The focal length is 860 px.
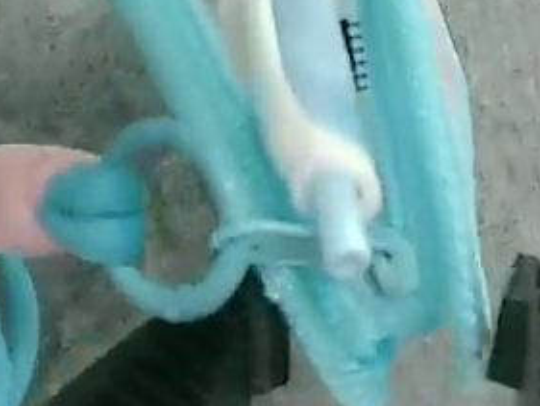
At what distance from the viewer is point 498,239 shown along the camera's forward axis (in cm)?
28.8

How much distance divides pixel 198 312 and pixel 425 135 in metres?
0.039

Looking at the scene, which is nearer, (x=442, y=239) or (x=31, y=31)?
(x=442, y=239)

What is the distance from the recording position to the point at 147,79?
22.1 cm

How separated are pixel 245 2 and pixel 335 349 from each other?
0.054 meters

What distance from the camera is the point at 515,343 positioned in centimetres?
11.9

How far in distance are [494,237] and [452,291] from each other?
17.0 cm

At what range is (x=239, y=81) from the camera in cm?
12.3

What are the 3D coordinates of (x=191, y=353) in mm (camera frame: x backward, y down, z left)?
(-115, 19, 10)

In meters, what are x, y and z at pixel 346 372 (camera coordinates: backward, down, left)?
(-0.130, 0.025, -0.012)

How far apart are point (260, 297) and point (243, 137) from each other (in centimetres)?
2.4

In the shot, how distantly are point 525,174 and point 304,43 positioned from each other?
19.4cm

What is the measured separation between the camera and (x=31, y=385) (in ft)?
0.650

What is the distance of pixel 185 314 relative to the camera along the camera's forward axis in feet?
0.397

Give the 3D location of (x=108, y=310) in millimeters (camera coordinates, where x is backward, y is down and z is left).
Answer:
(-211, 25, 37)

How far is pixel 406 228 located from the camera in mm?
122

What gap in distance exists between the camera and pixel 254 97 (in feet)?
0.402

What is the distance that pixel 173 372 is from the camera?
0.365 feet
